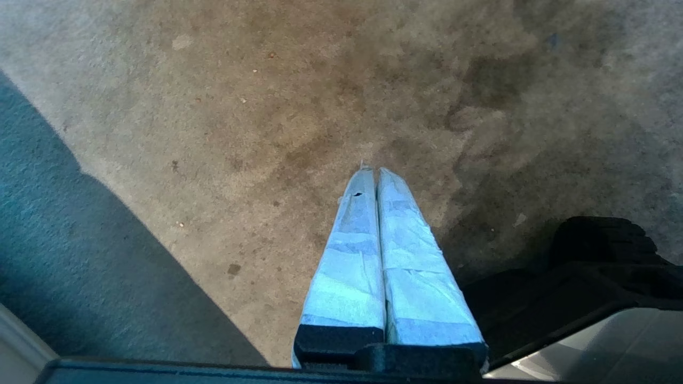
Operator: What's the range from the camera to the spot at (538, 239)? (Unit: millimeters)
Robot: 522 millimeters
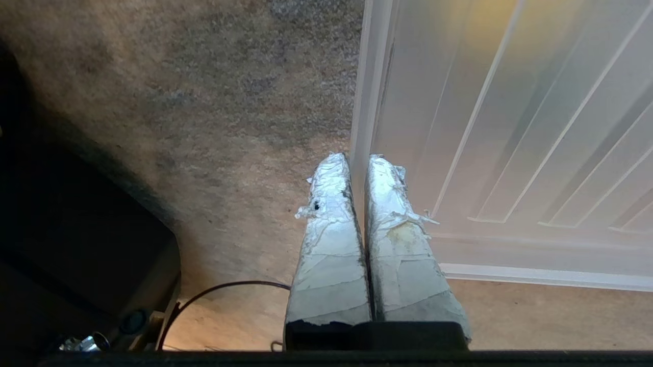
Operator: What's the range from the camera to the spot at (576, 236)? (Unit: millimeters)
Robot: 280 millimeters
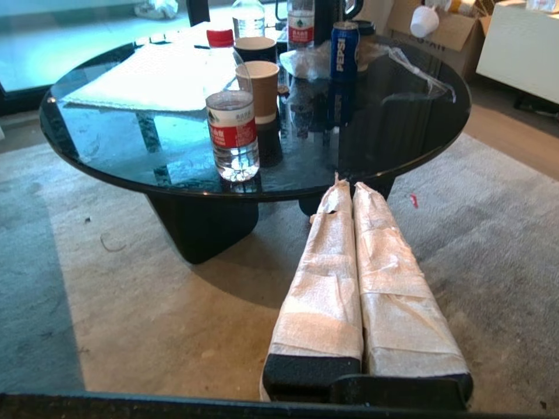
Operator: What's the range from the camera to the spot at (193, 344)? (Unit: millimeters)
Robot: 843 millimeters
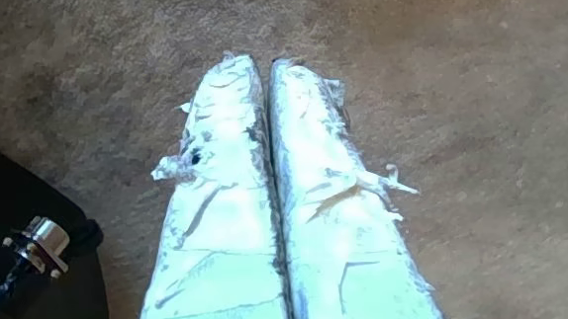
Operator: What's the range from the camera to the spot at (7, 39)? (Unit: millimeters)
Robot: 469 millimeters
